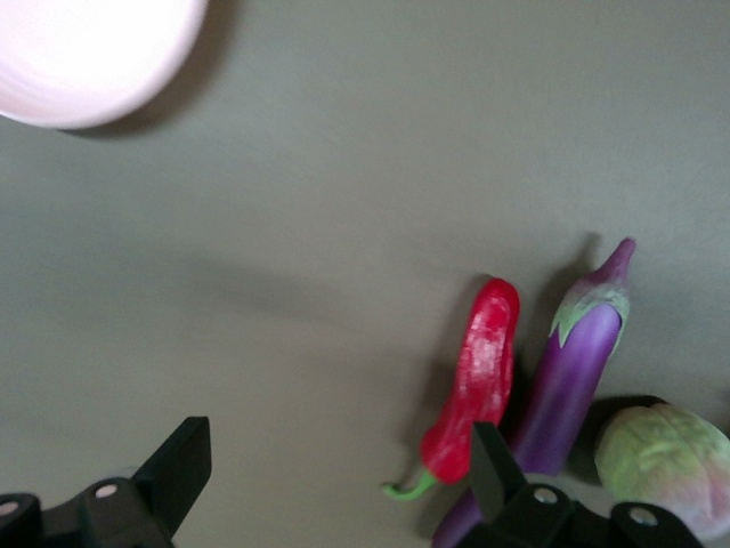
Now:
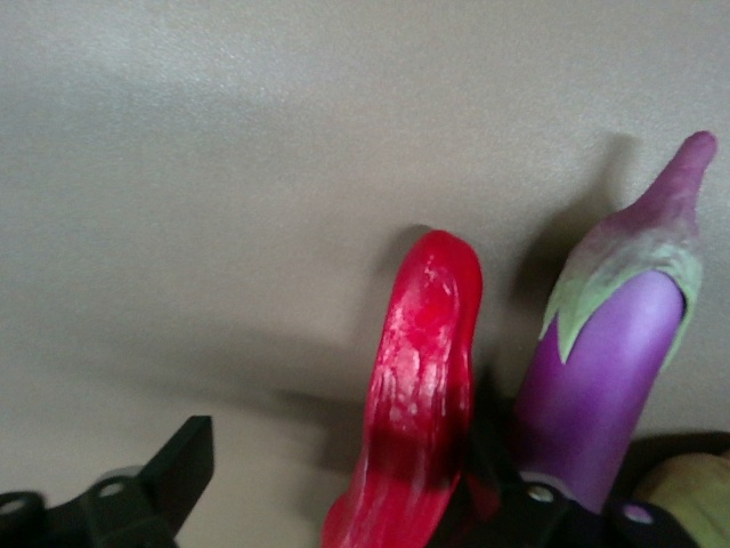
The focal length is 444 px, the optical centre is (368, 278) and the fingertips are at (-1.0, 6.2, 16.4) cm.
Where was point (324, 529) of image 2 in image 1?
[421, 445]
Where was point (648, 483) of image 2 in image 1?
[607, 422]
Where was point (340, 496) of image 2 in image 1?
[433, 425]
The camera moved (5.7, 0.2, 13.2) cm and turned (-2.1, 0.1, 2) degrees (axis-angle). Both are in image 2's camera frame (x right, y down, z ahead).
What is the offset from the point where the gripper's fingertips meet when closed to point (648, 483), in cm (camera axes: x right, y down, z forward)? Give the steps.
Match in image 1: (607, 422)
Lens distortion: small
With the camera's turn undone = (607, 422) rotated by (2.1, -0.1, -2) degrees = (608, 396)
Parallax in y = 396 − 483 = -87 px
Pixels from centre = 396 − 278 = 118 px
Depth = (focal length × move down − pixels from centre × move ahead) ÷ parallax = (444 × 0.2 − 118 × 13.2) ÷ (-87) = (88.8 − 1557.6) ÷ (-87) = -1468.8 ÷ (-87) = 16.9 cm
Right of the camera ≈ 10.8 cm
Down from the camera ≈ 7.9 cm
Offset = (right, down, depth) − fingertips = (10.8, 7.9, 16.9) − (-1.0, 6.2, 16.4) = (11.8, 1.7, 0.5) cm
Between the fingers? no
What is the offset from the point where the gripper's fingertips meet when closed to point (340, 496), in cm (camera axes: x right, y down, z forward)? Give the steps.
Match in image 1: (433, 425)
Lens distortion: small
With the camera's turn undone = (433, 425) rotated by (2.1, -0.1, -2) degrees = (436, 405)
Parallax in x = 436 − 340 = 96 px
Pixels from centre = 436 − 368 = 68 px
Depth = (focal length × move right − pixels from centre × move ahead) ÷ parallax = (444 × 5.7 − 68 × 13.2) ÷ 96 = (2530.8 − 897.6) ÷ 96 = 1633.2 ÷ 96 = 17.0 cm
Right of the camera = (x − centre x) × depth ÷ focal length = (340 − 368) × 17.0 ÷ 444 = -1.1 cm
Down from the camera = (y − centre y) × depth ÷ focal length = (496 − 278) × 17.0 ÷ 444 = 8.3 cm
Offset = (right, down, depth) − fingertips = (-1.1, 8.3, 17.0) − (-1.0, 6.2, 16.4) = (-0.1, 2.1, 0.6) cm
Between the fingers? no
